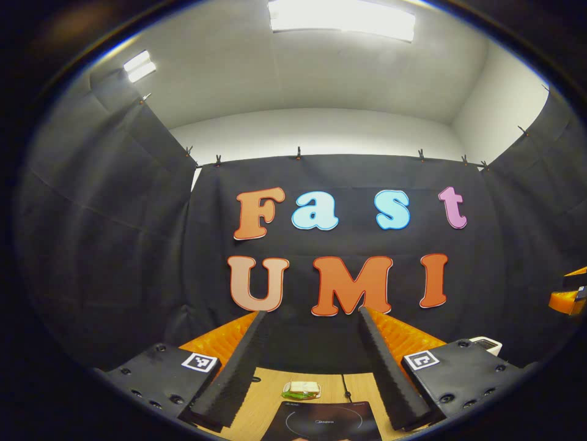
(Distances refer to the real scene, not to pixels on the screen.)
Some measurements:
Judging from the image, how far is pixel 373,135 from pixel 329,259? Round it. 76 inches.
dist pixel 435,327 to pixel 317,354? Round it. 23 inches.
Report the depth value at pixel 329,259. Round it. 33 inches.
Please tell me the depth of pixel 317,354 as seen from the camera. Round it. 27 inches.
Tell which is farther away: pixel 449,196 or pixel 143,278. Pixel 449,196.
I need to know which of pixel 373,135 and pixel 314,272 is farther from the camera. Pixel 373,135.
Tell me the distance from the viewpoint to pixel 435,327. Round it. 24 inches.
